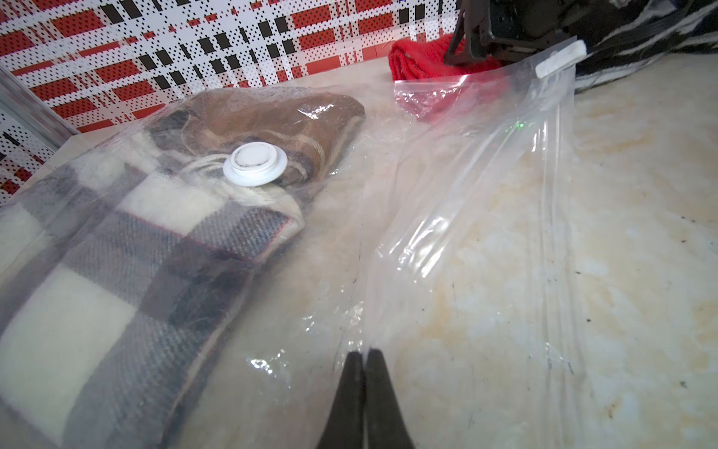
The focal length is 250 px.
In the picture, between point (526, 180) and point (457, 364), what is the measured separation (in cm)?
16.9

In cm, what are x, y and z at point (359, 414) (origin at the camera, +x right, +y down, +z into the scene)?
(0.0, 4.9, 6.8)

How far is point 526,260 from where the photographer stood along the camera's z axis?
188 millimetres

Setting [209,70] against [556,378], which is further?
[209,70]

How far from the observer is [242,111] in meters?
0.280

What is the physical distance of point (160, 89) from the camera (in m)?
0.486

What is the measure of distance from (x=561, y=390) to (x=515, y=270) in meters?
0.071

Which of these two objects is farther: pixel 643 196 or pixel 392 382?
pixel 643 196

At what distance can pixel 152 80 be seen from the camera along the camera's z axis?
47.4 centimetres

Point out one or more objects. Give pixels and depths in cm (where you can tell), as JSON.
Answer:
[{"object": "grey-and-cream plaid scarf", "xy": [116, 279], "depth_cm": 13.6}, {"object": "white slider", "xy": [560, 58], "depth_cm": 23.7}, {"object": "round white valve", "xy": [254, 164], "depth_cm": 20.0}, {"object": "tabletop", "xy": [621, 233], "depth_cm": 19.0}, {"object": "vacuum bag", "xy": [447, 217]}, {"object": "brown scarf", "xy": [272, 116], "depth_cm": 26.6}]

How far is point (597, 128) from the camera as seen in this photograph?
0.856 feet

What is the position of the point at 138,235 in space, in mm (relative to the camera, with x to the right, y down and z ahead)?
(-136, 8, 152)

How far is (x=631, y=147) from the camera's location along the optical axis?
238 millimetres

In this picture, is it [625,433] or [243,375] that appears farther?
[243,375]

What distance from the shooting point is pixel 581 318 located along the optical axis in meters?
0.160

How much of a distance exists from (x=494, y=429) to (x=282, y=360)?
0.133 metres

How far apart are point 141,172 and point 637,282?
36.5 centimetres

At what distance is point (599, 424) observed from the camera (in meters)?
0.130
